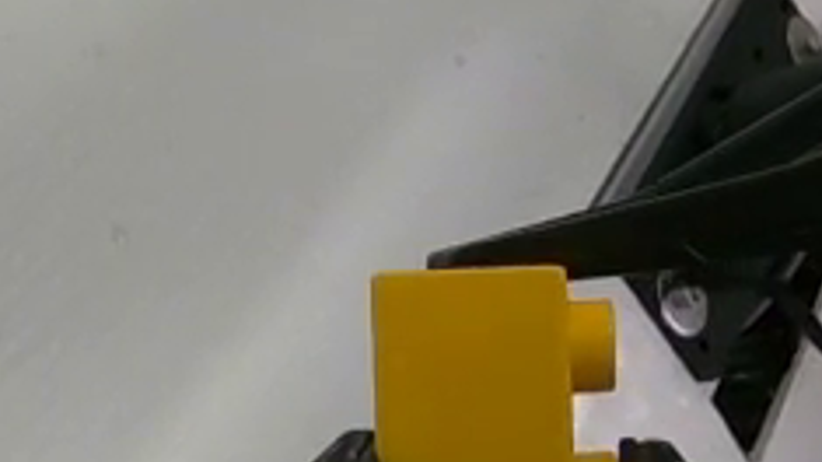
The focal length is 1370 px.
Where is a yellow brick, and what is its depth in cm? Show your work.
Position in the image: (477, 432)
Endpoints: (375, 437), (571, 431)
Size in pixels = sqrt((571 - 375)^2 + (437 - 431)^2) = 196 px
True size: about 2.0 cm
Distance from the camera = focal length * true size / size in pixels = 1370 * 2.0 / 196 = 14.0 cm
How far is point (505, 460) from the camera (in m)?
0.139
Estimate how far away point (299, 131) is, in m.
0.400
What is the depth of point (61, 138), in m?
0.341
